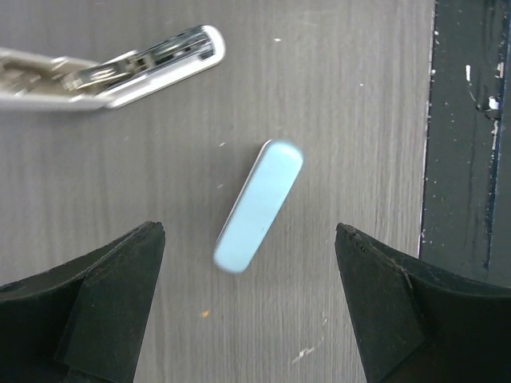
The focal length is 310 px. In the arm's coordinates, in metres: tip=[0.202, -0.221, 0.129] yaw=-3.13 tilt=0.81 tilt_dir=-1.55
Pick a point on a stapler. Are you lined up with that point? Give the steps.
Stapler: pixel (36, 81)
Spot straight below the gripper: (250, 212)
Gap right in the picture ≈ -0.124 m
Gap up in the picture ≈ 0.080 m
Picture right, in the arm's axes = (cos(yaw), sin(yaw)) = (cos(-3.13), sin(-3.13)) = (-1.000, -0.012)
Picture up, in the arm's axes = (-sin(yaw), cos(yaw)) = (0.012, -1.000)
Move = gap right × picture right + gap up × picture up = -0.124 × (-1.000, -0.012) + 0.080 × (0.012, -1.000) = (0.125, -0.079) m
Goal = tip + move = (0.202, -0.221) + (0.125, -0.079) = (0.327, -0.300) m
Distance to move = √(0.125² + (-0.079)²) = 0.148 m
Lined up (within 0.02 m)? 0.148 ≥ 0.02, so no
